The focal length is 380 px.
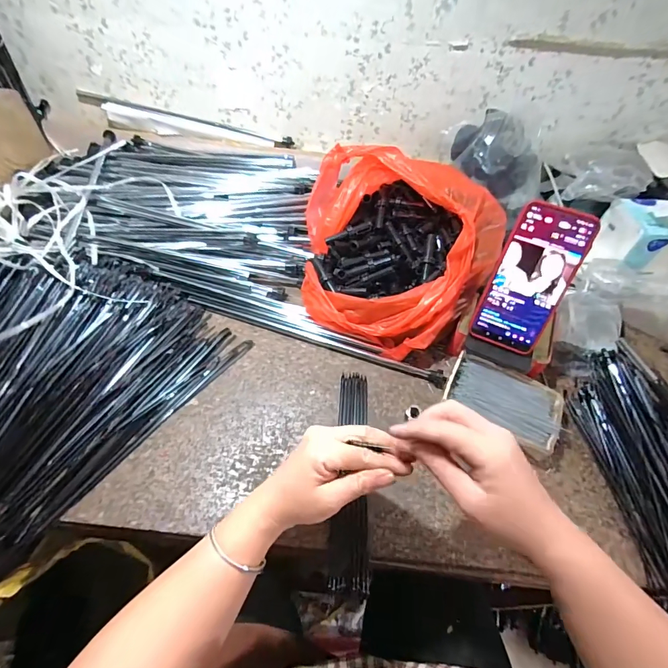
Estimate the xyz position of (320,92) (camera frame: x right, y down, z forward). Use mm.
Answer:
(-22, -409, 649)

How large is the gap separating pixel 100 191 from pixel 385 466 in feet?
1.977

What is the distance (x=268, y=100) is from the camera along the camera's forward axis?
2.193 feet

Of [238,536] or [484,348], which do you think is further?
[484,348]

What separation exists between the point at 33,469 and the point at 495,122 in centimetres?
76.5

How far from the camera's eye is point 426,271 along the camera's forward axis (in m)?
0.509

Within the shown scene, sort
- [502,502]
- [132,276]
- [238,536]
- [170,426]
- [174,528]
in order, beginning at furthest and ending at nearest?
[132,276]
[170,426]
[174,528]
[238,536]
[502,502]

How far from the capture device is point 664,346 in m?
0.558

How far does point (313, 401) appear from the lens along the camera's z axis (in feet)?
1.558

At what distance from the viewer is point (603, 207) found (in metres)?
0.629

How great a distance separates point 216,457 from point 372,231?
1.207 ft

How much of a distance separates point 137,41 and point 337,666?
0.918m

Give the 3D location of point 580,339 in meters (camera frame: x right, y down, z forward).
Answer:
(0.324, 0.007, 0.503)

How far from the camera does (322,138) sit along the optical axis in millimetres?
717

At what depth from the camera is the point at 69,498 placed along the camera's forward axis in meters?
0.395

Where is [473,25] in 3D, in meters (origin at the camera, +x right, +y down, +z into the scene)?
(0.205, -0.452, 0.561)

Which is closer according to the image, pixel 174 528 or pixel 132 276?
pixel 174 528

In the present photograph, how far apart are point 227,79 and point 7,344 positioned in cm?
52.8

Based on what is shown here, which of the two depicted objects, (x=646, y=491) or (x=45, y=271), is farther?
(x=45, y=271)

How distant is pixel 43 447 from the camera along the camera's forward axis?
402 millimetres

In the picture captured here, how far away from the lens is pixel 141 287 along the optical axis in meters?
0.509

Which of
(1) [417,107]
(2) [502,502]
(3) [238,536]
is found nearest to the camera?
(2) [502,502]

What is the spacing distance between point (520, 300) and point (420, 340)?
12.3 cm
